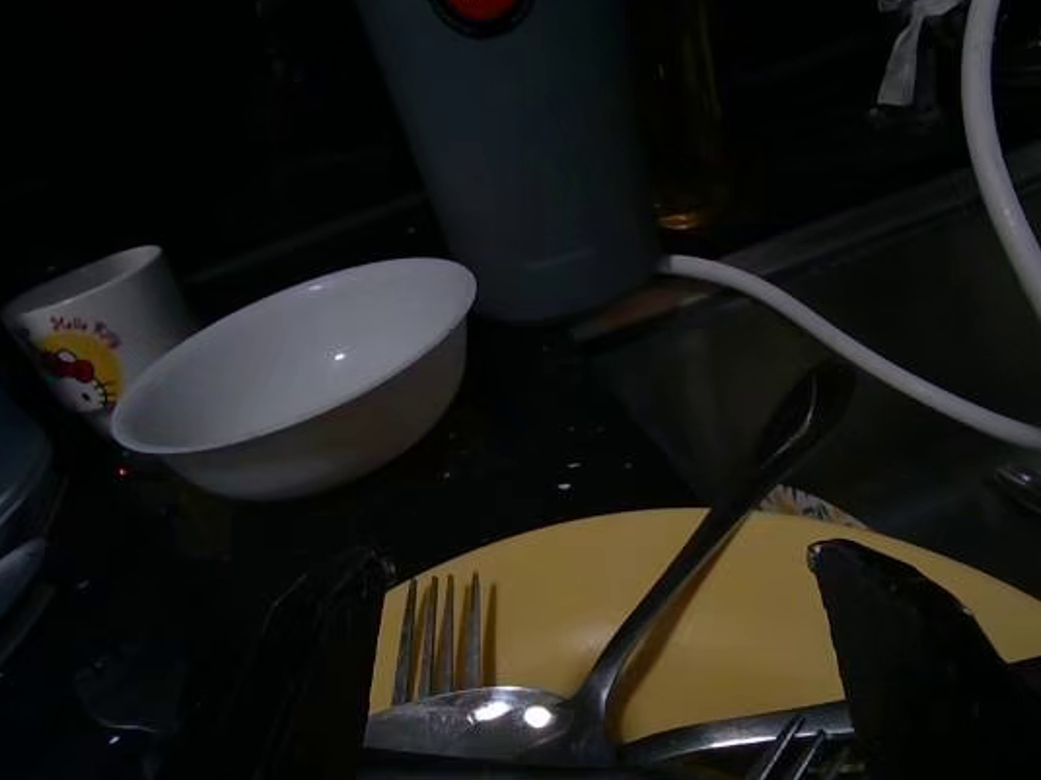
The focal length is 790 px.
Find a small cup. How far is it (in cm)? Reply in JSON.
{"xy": [104, 319], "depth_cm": 36.8}
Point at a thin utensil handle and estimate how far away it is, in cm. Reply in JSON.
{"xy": [812, 407], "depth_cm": 22.1}
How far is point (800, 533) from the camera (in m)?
0.19
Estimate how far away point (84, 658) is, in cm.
25.3
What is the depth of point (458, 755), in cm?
15.9
